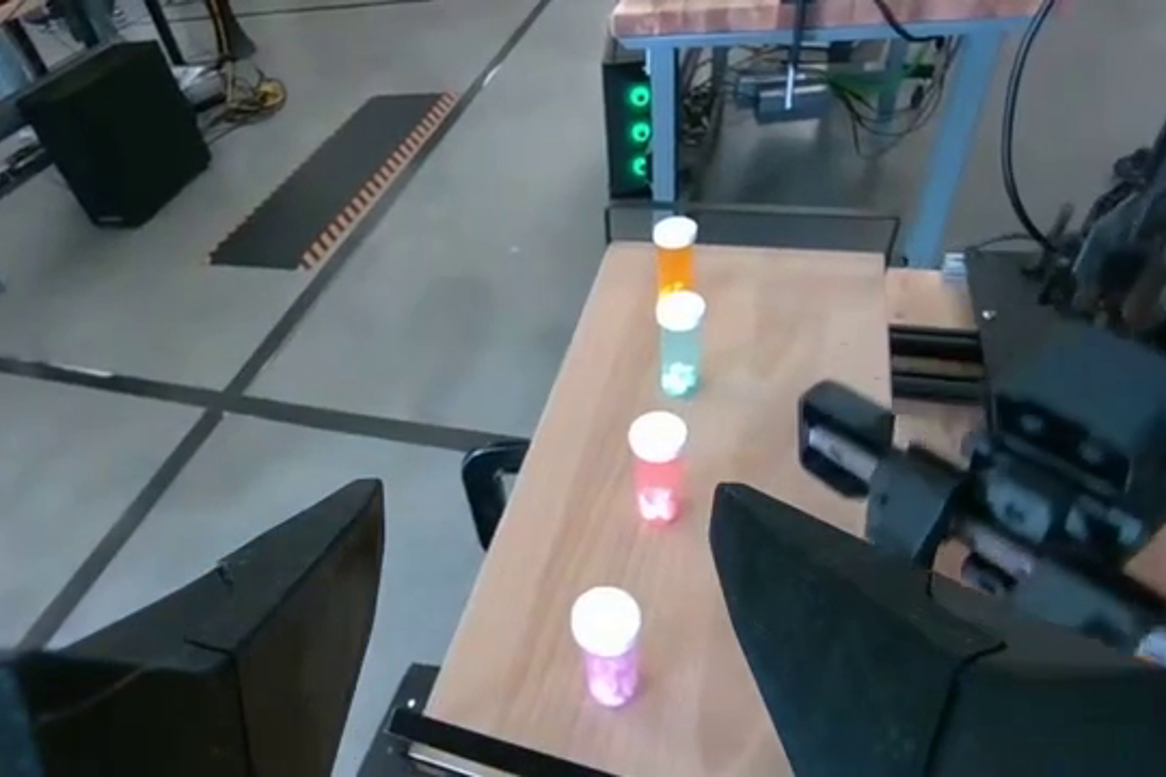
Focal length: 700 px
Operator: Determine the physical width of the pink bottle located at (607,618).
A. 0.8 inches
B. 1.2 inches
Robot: A.
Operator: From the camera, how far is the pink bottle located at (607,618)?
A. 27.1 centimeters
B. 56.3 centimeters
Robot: A.
